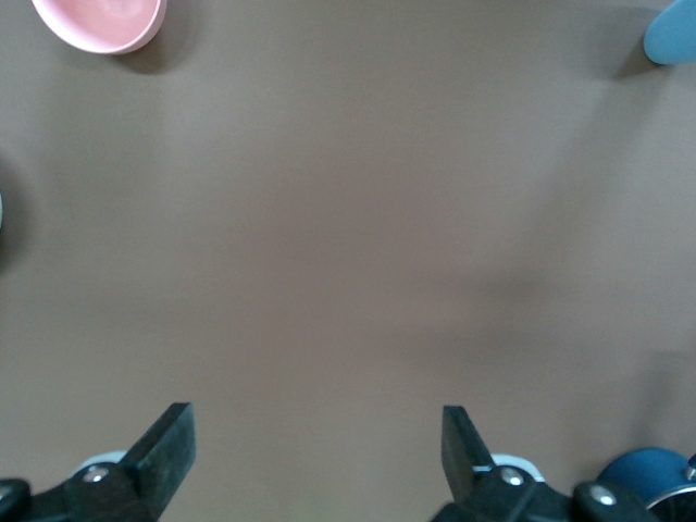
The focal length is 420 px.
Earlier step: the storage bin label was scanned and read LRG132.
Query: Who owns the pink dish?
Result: I can't tell from the photo who owns it.
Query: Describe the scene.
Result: A mostly bare, greyish-beige surface is seen from above, with two dark gripper fingers at the bottom edge. A pink, round dish is partly visible at the top left, and a light blue rounded object is at the top right. A darker blue rounded item with a metallic rim sits at the bottom right.
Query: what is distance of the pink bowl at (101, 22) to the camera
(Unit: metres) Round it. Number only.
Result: 0.47
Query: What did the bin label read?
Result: The bin label read LRG132.
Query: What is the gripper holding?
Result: The gripper doesn't appear to be holding anything, as the space between its fingers is empty.
